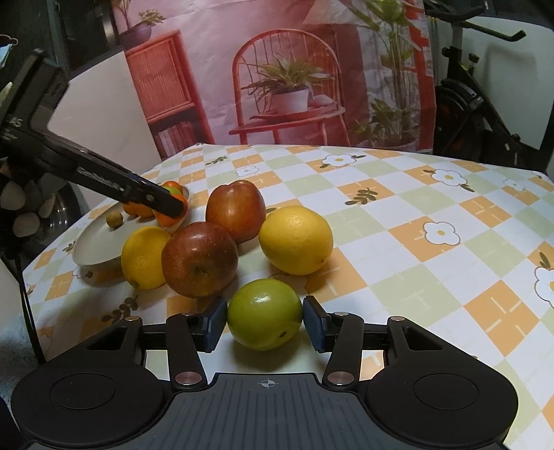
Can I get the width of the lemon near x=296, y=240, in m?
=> 0.060 m
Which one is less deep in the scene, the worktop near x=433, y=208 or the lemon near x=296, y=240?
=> The lemon
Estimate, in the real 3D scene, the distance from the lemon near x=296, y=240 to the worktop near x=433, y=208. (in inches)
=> 7.2 in
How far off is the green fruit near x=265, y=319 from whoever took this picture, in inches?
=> 5.0 in
